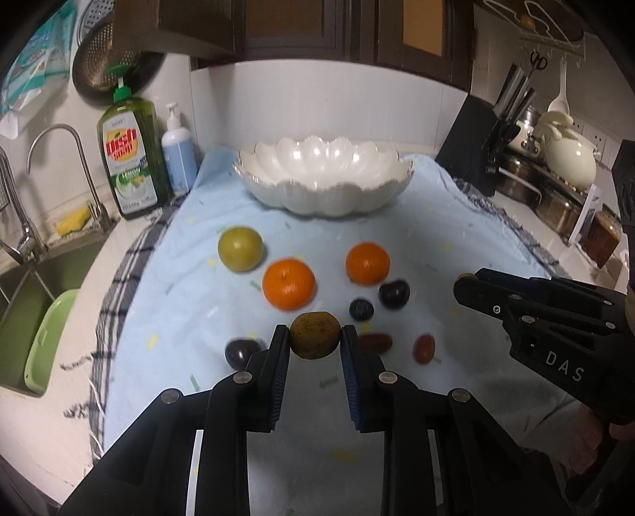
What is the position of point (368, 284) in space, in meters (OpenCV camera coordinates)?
(0.052, 0.015, 0.233)

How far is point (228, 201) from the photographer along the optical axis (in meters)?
0.374

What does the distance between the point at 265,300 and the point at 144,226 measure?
0.933 feet

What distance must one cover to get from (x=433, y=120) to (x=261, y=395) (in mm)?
688

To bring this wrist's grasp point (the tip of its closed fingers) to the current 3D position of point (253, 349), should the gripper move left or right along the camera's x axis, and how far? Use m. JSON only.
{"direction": "left", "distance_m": 0.043}

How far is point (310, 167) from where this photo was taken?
454 mm

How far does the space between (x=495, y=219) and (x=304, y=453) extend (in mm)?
432

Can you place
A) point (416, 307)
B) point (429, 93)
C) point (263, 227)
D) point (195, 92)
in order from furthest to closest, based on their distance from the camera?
point (429, 93), point (195, 92), point (263, 227), point (416, 307)

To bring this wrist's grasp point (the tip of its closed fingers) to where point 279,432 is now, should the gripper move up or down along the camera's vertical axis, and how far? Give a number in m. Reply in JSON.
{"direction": "down", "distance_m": 0.072}

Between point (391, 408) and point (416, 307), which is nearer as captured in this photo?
point (391, 408)

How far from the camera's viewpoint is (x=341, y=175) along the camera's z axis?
1.441 feet

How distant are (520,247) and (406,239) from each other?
0.205 meters

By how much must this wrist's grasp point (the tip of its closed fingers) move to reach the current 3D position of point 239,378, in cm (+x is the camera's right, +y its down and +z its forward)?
(-2.5, 0.2, -5.6)

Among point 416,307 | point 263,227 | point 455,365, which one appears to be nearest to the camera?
point 455,365

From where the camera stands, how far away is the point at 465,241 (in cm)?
30.0

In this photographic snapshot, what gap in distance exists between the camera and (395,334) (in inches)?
7.71

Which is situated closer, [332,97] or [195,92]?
[195,92]

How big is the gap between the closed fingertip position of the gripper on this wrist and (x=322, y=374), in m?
0.058

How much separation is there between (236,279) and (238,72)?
402mm

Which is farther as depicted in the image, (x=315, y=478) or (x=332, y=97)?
(x=332, y=97)

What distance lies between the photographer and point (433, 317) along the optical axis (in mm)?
207

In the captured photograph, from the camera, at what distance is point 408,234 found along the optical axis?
1.004 feet

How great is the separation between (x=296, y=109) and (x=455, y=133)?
37.2 cm

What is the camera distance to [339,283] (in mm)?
240

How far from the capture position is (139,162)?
302mm

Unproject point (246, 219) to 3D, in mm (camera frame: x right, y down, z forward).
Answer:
(-95, -70, 326)

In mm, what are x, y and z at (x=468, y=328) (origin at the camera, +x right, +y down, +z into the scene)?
(147, 56, 196)
